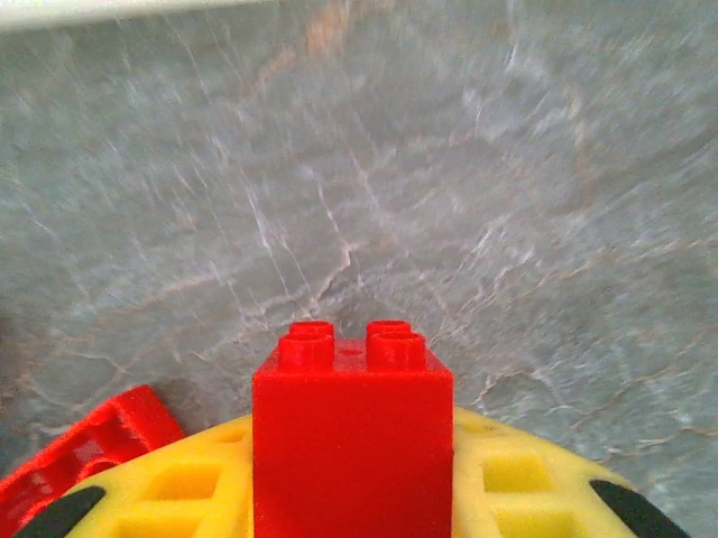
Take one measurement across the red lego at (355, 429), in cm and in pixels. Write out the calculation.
Real size ~ 3.1 cm
Endpoints: (252, 429), (451, 429)
Size in pixels = 451 - 252 = 199 px
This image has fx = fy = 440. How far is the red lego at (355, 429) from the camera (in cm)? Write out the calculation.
Depth = focal length * real size / size in pixels = 440 * 3.1 / 199 = 6.9 cm
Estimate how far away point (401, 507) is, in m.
0.069
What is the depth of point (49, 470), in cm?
10.8
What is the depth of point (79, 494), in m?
0.061
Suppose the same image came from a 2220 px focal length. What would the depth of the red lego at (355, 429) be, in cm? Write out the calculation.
Depth = focal length * real size / size in pixels = 2220 * 3.1 / 199 = 34.6 cm
